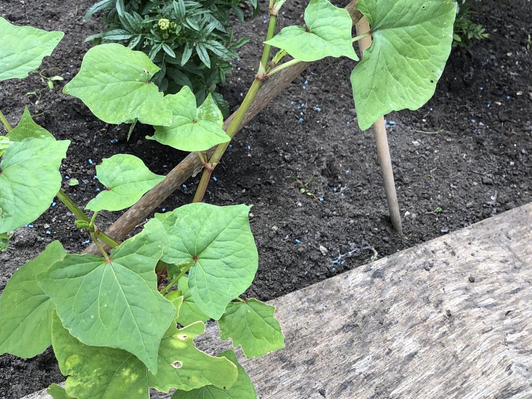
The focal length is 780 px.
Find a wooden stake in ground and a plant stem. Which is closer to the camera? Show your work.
Wooden stake in ground: at (382, 143), depth ≈ 95.0 cm
Plant stem: at (249, 94), depth ≈ 74.6 cm
Compare the depths: 74.6 < 95.0
Closer: plant stem
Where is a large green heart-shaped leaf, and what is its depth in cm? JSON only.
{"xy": [399, 29], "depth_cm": 67.7}
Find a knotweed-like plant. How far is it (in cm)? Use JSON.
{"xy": [114, 288], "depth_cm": 58.7}
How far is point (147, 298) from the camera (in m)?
0.580
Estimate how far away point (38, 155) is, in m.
0.574
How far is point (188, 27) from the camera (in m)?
0.954
